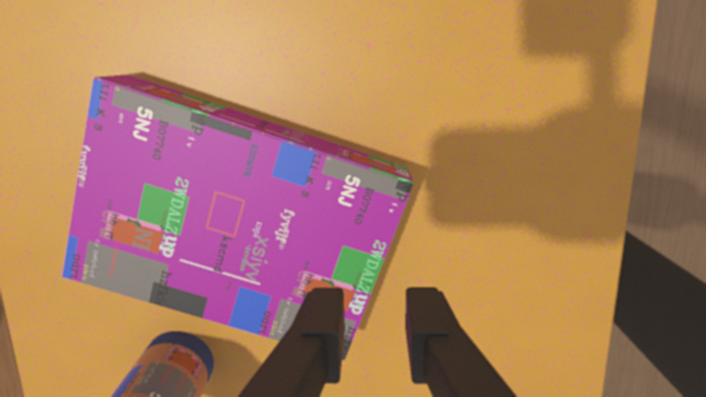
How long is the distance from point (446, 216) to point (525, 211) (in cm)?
5.0

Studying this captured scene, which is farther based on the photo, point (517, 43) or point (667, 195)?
point (667, 195)

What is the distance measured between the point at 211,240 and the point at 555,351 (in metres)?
0.242

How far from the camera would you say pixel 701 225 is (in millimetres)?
1025

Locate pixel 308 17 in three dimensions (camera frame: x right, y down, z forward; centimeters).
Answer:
(-2.5, -10.1, 25.8)

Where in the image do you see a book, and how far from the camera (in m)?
[225, 210], 0.256 m

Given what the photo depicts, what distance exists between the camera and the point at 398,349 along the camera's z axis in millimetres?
321

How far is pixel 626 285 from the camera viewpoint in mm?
471

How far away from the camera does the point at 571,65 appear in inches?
10.37

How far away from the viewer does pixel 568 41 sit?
0.851 ft

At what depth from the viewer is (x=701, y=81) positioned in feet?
3.061

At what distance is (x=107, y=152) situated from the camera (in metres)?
0.247

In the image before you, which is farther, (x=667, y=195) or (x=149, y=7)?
(x=667, y=195)

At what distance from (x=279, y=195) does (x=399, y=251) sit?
92 millimetres

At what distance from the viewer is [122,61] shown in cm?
26.7

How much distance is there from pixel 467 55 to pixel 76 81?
22.7 centimetres

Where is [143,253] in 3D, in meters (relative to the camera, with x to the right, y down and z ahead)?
(-0.120, 0.031, 0.264)

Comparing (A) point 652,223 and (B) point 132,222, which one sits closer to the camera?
(B) point 132,222
